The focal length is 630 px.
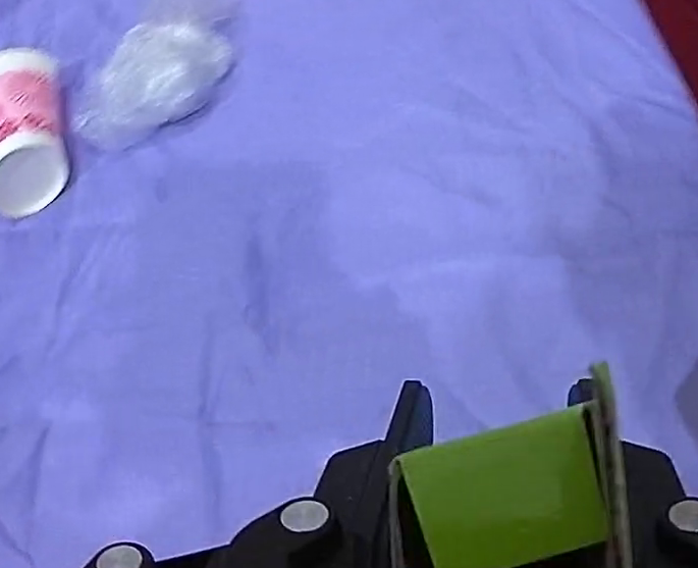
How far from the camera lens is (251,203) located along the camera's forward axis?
0.321m

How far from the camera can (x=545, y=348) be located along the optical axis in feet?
0.896

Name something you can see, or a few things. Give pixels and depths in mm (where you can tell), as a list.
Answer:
- green carton [512,567]
- purple table [292,205]: 318 mm

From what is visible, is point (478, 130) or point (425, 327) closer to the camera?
point (425, 327)

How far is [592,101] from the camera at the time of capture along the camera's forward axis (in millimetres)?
335

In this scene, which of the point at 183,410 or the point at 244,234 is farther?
the point at 244,234

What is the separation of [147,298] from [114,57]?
13.7 cm

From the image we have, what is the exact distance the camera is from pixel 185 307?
297 millimetres

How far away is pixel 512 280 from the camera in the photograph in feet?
0.950

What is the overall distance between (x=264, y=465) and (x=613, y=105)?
273 millimetres

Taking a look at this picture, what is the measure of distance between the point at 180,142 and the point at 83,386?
0.145 meters

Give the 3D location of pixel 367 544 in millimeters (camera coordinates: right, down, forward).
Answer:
(1, 35, 80)

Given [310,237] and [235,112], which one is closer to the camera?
[310,237]

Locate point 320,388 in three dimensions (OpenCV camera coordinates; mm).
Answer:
(-13, 45, 275)

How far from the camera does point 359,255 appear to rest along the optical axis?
0.302m

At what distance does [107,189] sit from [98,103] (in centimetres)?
4.8

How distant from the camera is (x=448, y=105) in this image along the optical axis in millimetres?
339

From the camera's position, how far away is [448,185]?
0.316 m
